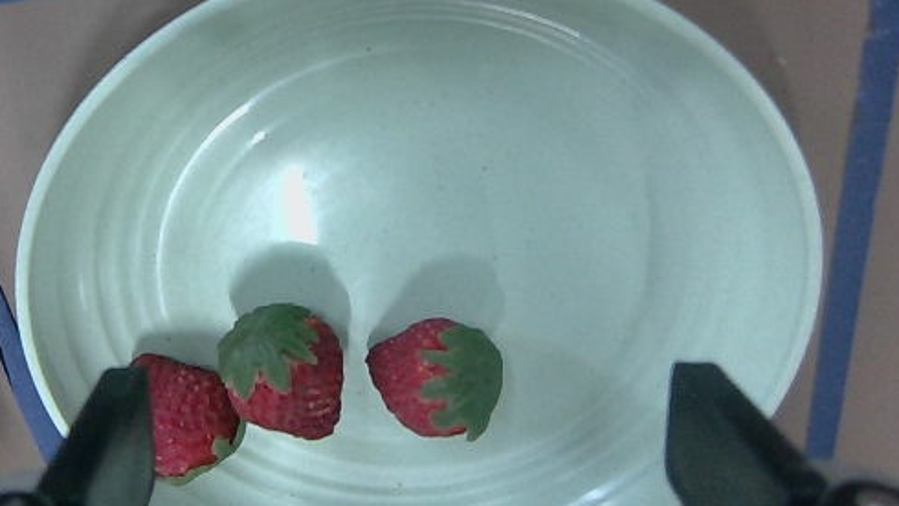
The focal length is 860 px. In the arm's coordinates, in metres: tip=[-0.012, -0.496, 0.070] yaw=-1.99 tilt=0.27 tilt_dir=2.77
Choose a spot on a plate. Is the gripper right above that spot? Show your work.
Plate: pixel (382, 138)
Spot straight below the gripper: (393, 203)
Error right in the picture ≈ -0.003 m
Error up in the picture ≈ 0.019 m
Picture right, in the arm's axes = (cos(yaw), sin(yaw)) = (cos(-1.99), sin(-1.99)) = (-0.407, -0.913)
Picture up, in the arm's axes = (-sin(yaw), cos(yaw)) = (0.913, -0.407)
Move = error right · picture right + error up · picture up = -0.003 · (-0.407, -0.913) + 0.019 · (0.913, -0.407) = (0.019, -0.005) m
Target = tip + move = (-0.012, -0.496) + (0.019, -0.005) = (0.007, -0.501) m
Length of the move = √(0.019² + (-0.005)²) = 0.01965 m
Lined up (within 0.02 m)? 0.01965 < 0.02, so yes
